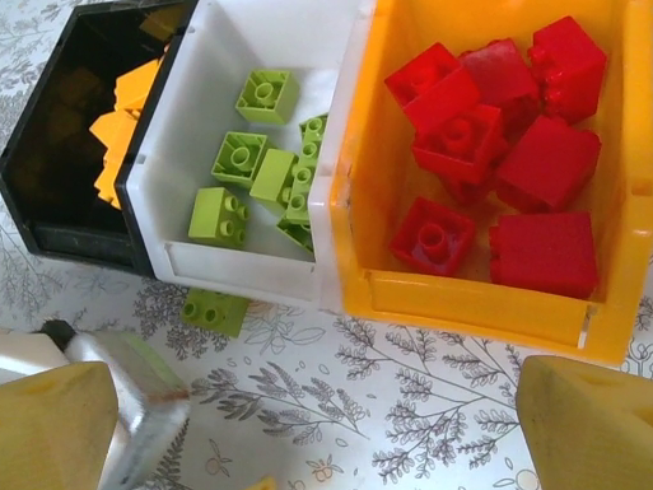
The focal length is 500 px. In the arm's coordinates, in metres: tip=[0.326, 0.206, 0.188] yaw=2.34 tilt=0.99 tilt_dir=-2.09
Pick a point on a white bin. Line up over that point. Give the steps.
White bin: at (219, 41)
Spot straight below the gripper: (456, 424)
Offset right in the image ≈ -0.105 m
Offset up in the image ≈ 0.223 m
Image right, in the arm's axes = (cos(yaw), sin(yaw)) = (cos(2.34), sin(2.34)) = (-0.696, 0.718)
Image up, in the arm's axes = (-sin(yaw), cos(yaw)) = (-0.718, -0.696)
Move = offset right * image right + offset up * image up = -0.105 * (-0.696, 0.718) + 0.223 * (-0.718, -0.696) = (-0.087, -0.231) m
Target = tip + move = (0.326, 0.206) + (-0.087, -0.231) = (0.239, -0.025) m
Length of the move = sqrt((-0.087)^2 + (-0.231)^2) = 0.247 m
Already lined up (within 0.02 m)? 0.247 >= 0.02, so no
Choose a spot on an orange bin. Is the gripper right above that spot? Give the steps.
Orange bin: at (498, 295)
Spot straight below the gripper: (456, 424)
Offset right in the image ≈ 0.031 m
Offset up in the image ≈ 0.046 m
Image right, in the arm's axes = (cos(yaw), sin(yaw)) = (cos(2.34), sin(2.34)) = (-0.696, 0.718)
Image up, in the arm's axes = (-sin(yaw), cos(yaw)) = (-0.718, -0.696)
Move = offset right * image right + offset up * image up = 0.031 * (-0.696, 0.718) + 0.046 * (-0.718, -0.696) = (-0.055, -0.010) m
Target = tip + move = (0.326, 0.206) + (-0.055, -0.010) = (0.271, 0.196) m
Length of the move = sqrt((-0.055)^2 + (-0.010)^2) = 0.056 m
Lined up (within 0.02 m)? 0.056 >= 0.02, so no
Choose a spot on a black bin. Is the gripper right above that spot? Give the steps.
Black bin: at (66, 161)
Spot straight below the gripper: (456, 424)
Offset right in the image ≈ -0.246 m
Offset up in the image ≈ 0.182 m
Image right, in the arm's axes = (cos(yaw), sin(yaw)) = (cos(2.34), sin(2.34)) = (-0.696, 0.718)
Image up, in the arm's axes = (-sin(yaw), cos(yaw)) = (-0.718, -0.696)
Move = offset right * image right + offset up * image up = -0.246 * (-0.696, 0.718) + 0.182 * (-0.718, -0.696) = (0.041, -0.303) m
Target = tip + move = (0.326, 0.206) + (0.041, -0.303) = (0.367, -0.097) m
Length of the move = sqrt(0.041^2 + (-0.303)^2) = 0.306 m
Lined up (within 0.02 m)? 0.306 >= 0.02, so no
